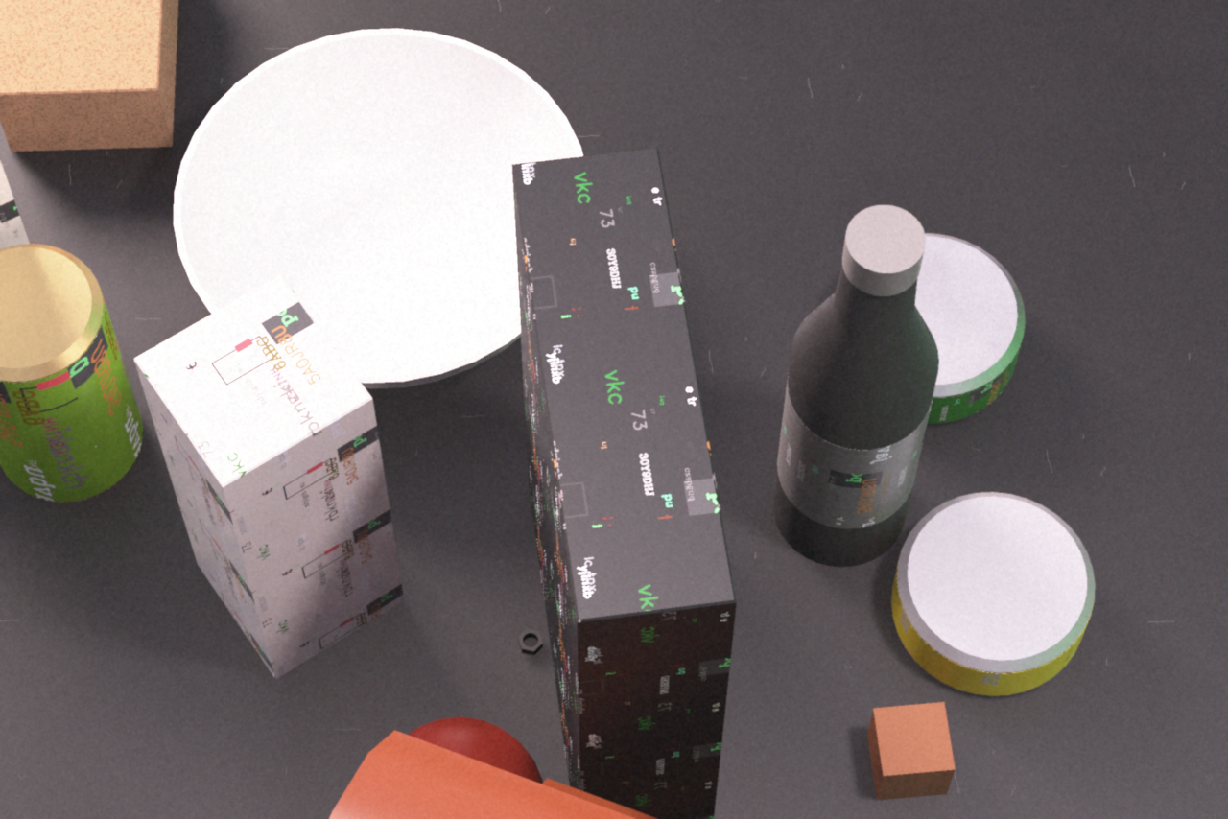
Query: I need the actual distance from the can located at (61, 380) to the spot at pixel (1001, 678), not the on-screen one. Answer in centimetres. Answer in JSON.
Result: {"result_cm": 41.4}
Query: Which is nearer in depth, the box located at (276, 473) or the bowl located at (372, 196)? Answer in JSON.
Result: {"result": "box"}
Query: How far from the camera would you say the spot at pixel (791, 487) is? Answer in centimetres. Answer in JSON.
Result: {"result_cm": 119.4}
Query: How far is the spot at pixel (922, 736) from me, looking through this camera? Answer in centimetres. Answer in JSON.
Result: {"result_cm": 116.6}
